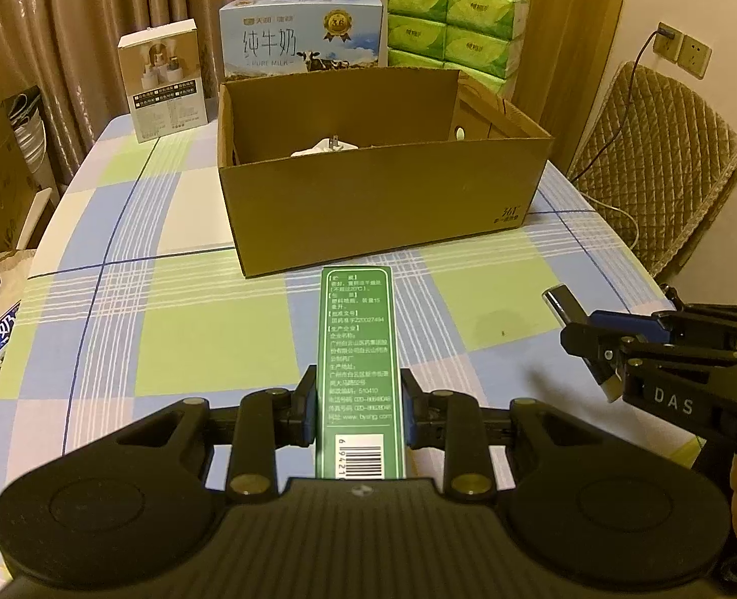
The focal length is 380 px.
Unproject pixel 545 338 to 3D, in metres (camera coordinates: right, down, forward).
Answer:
(0.173, 0.039, 0.342)

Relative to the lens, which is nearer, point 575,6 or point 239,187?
point 239,187

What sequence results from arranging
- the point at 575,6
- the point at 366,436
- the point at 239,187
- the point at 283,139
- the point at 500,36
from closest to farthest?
the point at 366,436, the point at 239,187, the point at 283,139, the point at 500,36, the point at 575,6

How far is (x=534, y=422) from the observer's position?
0.273ft

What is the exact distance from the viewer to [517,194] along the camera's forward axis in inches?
15.45

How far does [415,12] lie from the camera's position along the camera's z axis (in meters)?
0.573

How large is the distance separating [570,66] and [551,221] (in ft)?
2.149

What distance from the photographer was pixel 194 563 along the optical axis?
0.132 feet

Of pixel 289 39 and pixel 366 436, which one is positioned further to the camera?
pixel 289 39

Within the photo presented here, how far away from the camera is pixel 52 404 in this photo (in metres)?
0.250

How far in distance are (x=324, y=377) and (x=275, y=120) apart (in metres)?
0.423

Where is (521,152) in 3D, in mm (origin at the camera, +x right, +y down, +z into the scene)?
(157, -148, 344)

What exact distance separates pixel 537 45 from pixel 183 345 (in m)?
0.947

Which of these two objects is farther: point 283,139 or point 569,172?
point 569,172

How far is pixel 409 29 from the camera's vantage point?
61.0 centimetres

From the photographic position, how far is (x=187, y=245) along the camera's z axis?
0.389 metres

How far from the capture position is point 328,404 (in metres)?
0.123

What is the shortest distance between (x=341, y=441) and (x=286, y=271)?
280 mm

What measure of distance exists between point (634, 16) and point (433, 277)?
0.980m

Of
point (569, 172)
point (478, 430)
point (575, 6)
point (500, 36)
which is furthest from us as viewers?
point (569, 172)

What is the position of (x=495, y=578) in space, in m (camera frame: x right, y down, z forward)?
(0.018, 0.039, 0.040)

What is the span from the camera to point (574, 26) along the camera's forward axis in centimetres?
66.3

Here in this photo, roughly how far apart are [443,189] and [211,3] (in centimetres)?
134.6
